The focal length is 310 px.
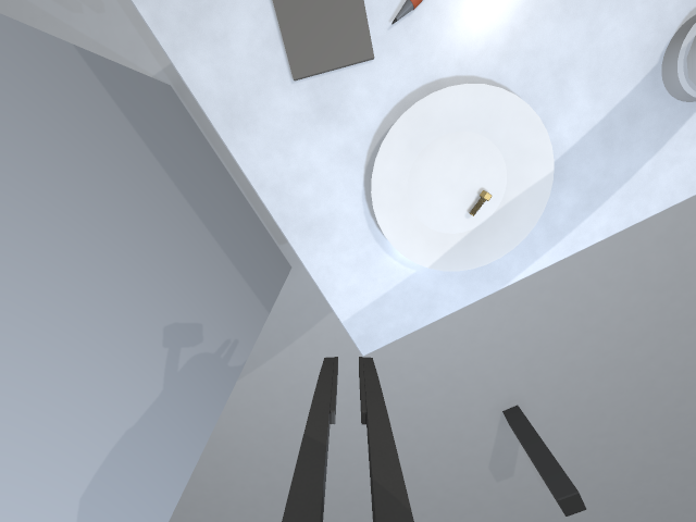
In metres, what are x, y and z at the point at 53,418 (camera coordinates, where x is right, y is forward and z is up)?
(-0.319, 0.332, -0.170)

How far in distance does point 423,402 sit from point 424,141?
1.459 meters

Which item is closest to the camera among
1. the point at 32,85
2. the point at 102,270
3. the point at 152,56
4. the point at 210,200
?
the point at 102,270

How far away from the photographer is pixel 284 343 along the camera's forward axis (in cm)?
139.9

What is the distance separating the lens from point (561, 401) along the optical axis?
1.522 metres

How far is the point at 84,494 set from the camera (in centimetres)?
32.4

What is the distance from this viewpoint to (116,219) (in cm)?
55.0

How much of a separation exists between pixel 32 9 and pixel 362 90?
1379 mm

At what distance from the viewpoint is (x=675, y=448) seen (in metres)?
1.628

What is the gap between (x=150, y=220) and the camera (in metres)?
0.631

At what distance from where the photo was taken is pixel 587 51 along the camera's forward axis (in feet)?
1.096

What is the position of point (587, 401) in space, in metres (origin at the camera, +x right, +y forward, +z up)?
(1.191, 1.523, -0.699)

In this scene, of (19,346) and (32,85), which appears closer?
(19,346)

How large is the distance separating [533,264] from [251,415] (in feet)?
5.052

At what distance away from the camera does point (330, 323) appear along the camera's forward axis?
53.94 inches

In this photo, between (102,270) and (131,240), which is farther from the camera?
(131,240)

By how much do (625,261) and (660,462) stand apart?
1262 millimetres
